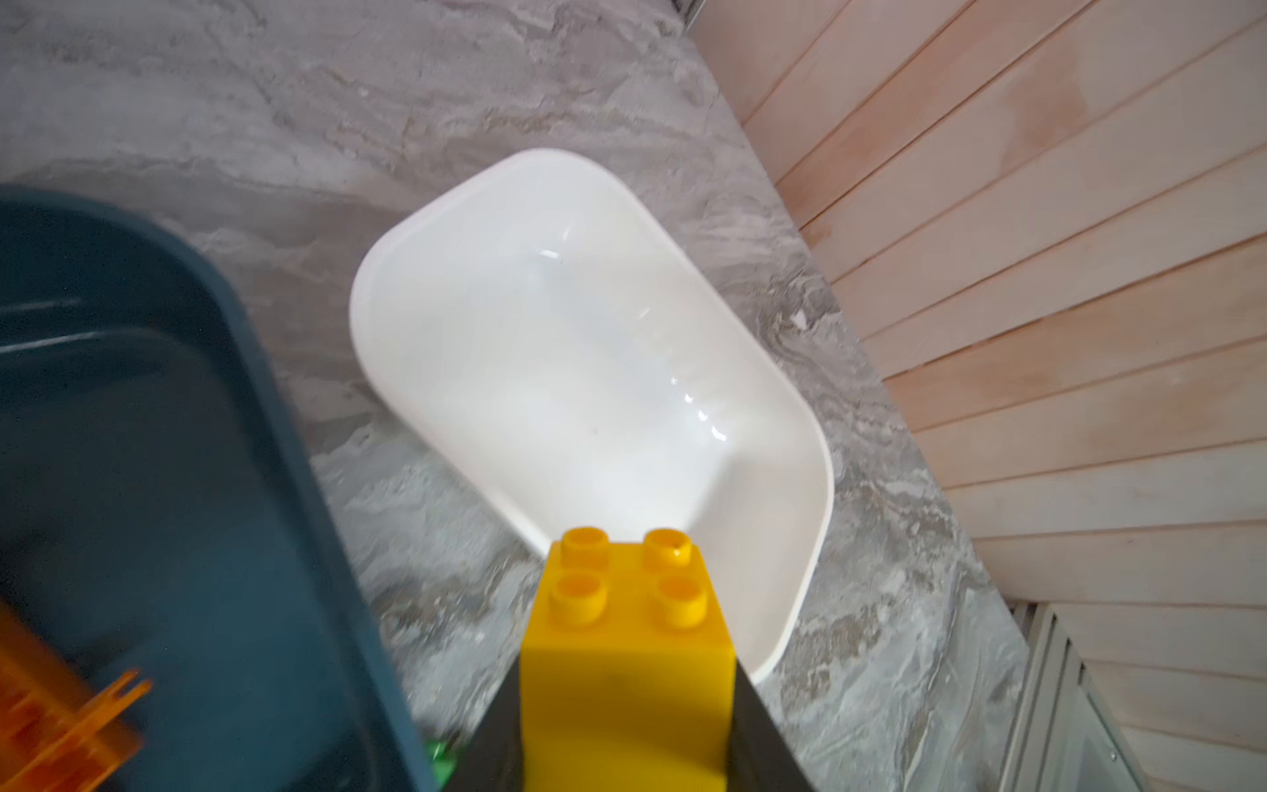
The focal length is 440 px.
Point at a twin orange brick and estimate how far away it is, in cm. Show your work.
Location: (627, 658)
Opposite edges: (520, 659), (735, 659)
Size in pixels = 735 − 520 = 215 px
Physical size ≈ 3.1 cm
Distance from the camera = focal length × physical size / size in pixels = 440 × 3.1 / 215 = 6.3 cm
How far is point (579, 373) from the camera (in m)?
0.27
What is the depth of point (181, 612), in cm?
16.0
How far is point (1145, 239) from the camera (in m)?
0.33
